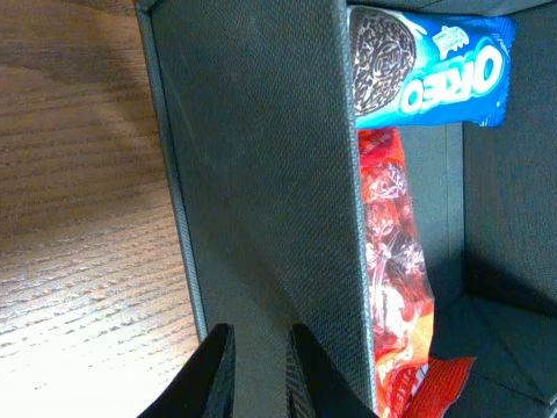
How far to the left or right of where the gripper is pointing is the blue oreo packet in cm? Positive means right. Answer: 7.0
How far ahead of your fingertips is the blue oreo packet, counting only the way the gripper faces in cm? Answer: 9.0
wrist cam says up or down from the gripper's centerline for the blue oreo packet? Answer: up
